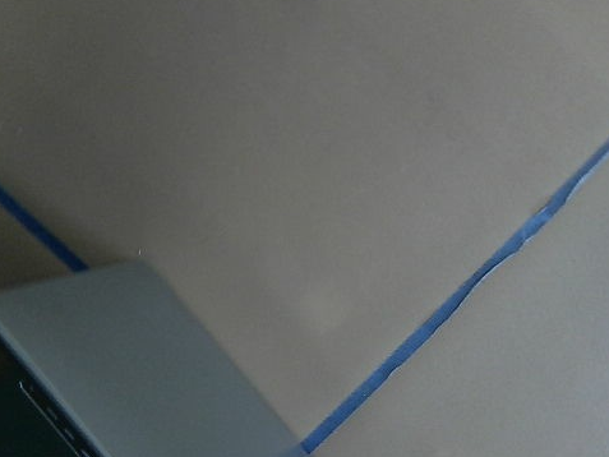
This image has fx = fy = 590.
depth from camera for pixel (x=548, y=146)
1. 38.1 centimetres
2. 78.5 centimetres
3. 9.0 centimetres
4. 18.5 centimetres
1.
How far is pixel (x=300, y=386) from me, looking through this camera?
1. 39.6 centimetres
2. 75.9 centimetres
1.
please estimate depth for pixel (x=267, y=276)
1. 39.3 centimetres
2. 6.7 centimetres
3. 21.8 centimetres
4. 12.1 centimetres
1.
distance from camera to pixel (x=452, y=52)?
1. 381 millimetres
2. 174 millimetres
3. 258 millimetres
1.
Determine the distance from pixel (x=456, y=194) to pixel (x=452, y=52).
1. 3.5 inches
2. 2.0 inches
1.
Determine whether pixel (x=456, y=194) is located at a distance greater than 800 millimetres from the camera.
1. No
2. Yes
1.
